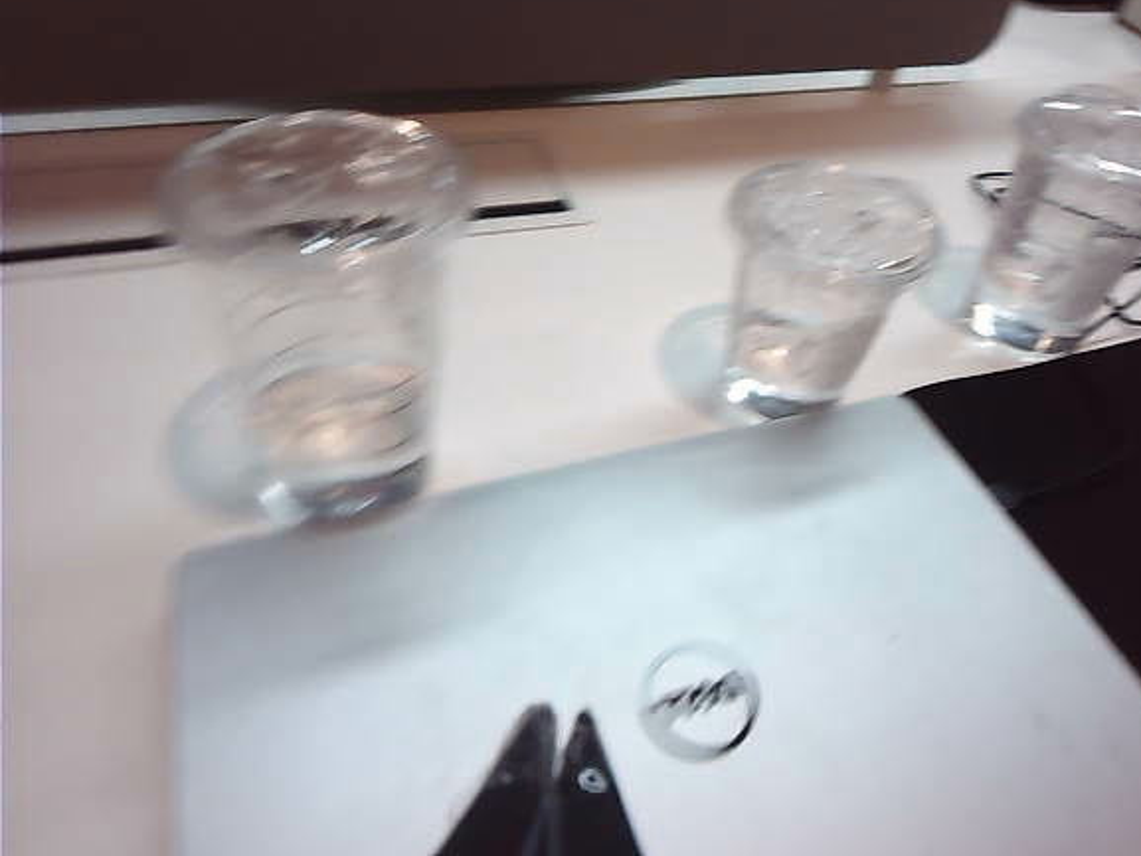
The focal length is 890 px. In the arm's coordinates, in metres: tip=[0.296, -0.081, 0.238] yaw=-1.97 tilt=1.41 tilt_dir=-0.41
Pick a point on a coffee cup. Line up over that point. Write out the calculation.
Coffee cup: pixel (821, 285)
Where the gripper would land: below the image
Offset right in the image ~ 0.085 m
Offset up in the image ~ 0.268 m
Image right, in the arm's axes = (cos(yaw), sin(yaw)) = (cos(-1.97), sin(-1.97)) = (-0.389, -0.921)
Image up, in the arm's axes = (-sin(yaw), cos(yaw)) = (0.921, -0.389)
Move = offset right * image right + offset up * image up = 0.085 * (-0.389, -0.921) + 0.268 * (0.921, -0.389) = (0.214, -0.183) m
New position = tip + move = (0.296, -0.081) + (0.214, -0.183) = (0.510, -0.264) m
Distance to move = sqrt(0.214**2 + (-0.183)**2) = 0.282 m
Lined up before moving (within 0.02 m)? 0.282 >= 0.02, so no
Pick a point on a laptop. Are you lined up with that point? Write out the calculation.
Laptop: pixel (789, 599)
Where the gripper would land: below the image
Offset right in the image ~ 0.076 m
Offset up in the image ~ 0.171 m
Image right, in the arm's axes = (cos(yaw), sin(yaw)) = (cos(-1.97), sin(-1.97)) = (-0.389, -0.921)
Image up, in the arm's axes = (-sin(yaw), cos(yaw)) = (0.921, -0.389)
Move = offset right * image right + offset up * image up = 0.076 * (-0.389, -0.921) + 0.171 * (0.921, -0.389) = (0.128, -0.137) m
New position = tip + move = (0.296, -0.081) + (0.128, -0.137) = (0.424, -0.218) m
Distance to move = sqrt(0.128**2 + (-0.137)**2) = 0.187 m
Lined up (within 0.02 m)? 0.187 >= 0.02, so no
